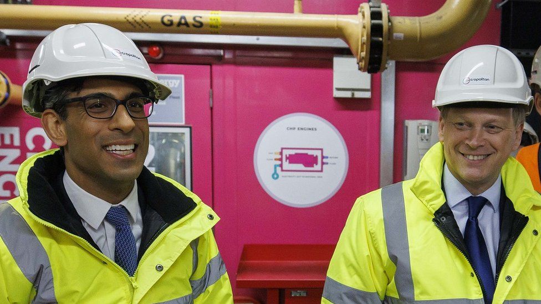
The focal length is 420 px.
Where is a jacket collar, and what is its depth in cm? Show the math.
Position in the image: (62, 209)
Edge pixels: (18, 184), (195, 202)
Span in pixels = sqrt((195 - 18)**2 + (202 - 184)**2) = 178 px
Actual span ~ 35.0 cm
Depth = focal length * actual span / span in pixels = 420 * 35.0 / 178 = 82.6 cm
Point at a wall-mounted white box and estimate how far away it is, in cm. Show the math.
Position in the image: (350, 78)
Edge pixels: (334, 56), (362, 97)
Span in pixels = sqrt((362 - 334)**2 + (97 - 56)**2) = 50 px
Actual span ~ 18.3 cm
Depth = focal length * actual span / span in pixels = 420 * 18.3 / 50 = 153.7 cm
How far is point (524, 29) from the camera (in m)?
1.594
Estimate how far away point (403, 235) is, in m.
0.862
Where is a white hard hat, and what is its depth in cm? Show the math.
Position in the image: (85, 61)
Edge pixels: (29, 67), (142, 55)
Span in pixels = sqrt((142 - 29)**2 + (67 - 55)**2) = 114 px
Actual span ~ 21.1 cm
Depth = focal length * actual span / span in pixels = 420 * 21.1 / 114 = 77.7 cm
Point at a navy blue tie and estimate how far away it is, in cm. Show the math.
Position in the image: (478, 246)
Edge pixels: (470, 197), (488, 302)
Span in pixels = sqrt((488 - 470)**2 + (302 - 197)**2) = 107 px
Actual span ~ 21.5 cm
Depth = focal length * actual span / span in pixels = 420 * 21.5 / 107 = 84.4 cm
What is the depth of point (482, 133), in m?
0.837
